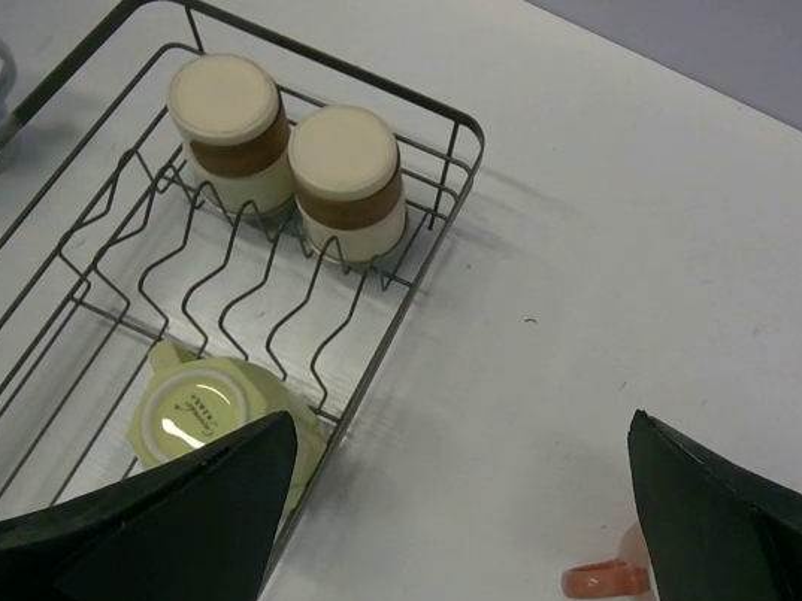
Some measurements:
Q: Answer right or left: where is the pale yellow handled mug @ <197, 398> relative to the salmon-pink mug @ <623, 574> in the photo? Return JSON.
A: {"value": "left"}
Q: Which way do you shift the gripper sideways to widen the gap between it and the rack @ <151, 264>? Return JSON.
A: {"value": "right"}
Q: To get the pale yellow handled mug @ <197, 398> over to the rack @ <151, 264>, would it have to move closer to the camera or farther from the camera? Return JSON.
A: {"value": "farther"}
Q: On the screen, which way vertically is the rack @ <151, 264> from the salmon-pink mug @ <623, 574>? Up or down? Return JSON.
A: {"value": "up"}
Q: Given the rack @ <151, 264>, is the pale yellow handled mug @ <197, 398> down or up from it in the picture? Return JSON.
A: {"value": "down"}
